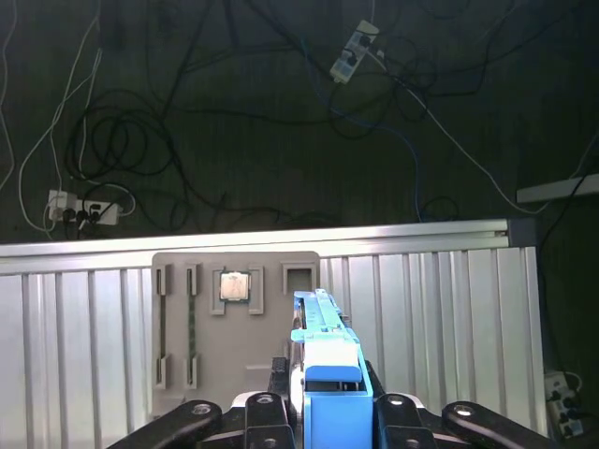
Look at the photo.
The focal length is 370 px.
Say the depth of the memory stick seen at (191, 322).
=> 44.8 cm
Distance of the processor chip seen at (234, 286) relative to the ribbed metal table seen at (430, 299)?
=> 25.3 cm
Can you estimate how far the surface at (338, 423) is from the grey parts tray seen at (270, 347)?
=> 36.1 cm
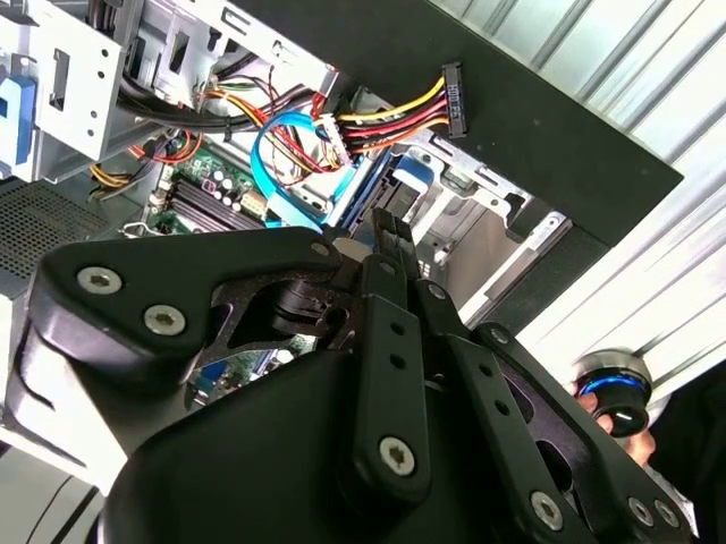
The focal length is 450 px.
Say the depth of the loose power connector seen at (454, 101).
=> 15.2 cm
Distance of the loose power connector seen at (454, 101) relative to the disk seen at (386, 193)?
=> 6.9 cm
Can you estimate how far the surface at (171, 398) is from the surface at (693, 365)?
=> 48.2 cm
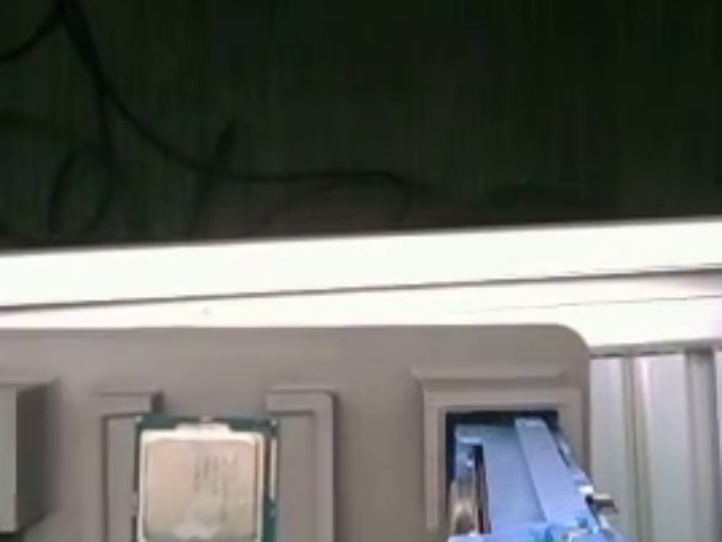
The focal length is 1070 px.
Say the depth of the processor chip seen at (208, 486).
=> 28.7 cm
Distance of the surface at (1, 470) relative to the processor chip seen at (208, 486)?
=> 5.2 cm
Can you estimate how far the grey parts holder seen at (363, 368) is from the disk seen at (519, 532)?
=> 15.1 cm
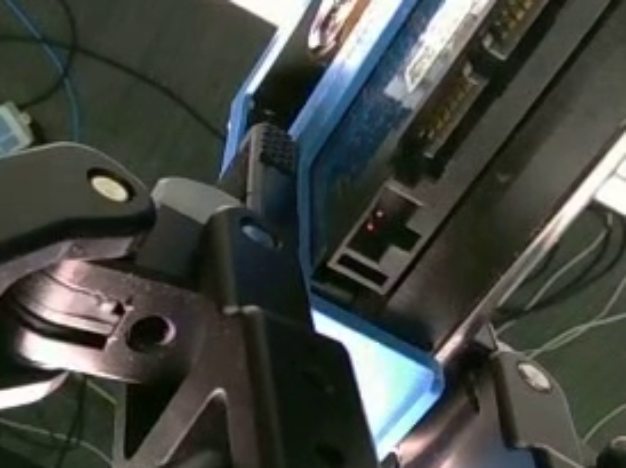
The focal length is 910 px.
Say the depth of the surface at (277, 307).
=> 10.5 cm
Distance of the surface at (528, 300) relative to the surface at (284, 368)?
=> 152.7 cm
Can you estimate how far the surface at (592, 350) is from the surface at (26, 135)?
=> 103.9 cm
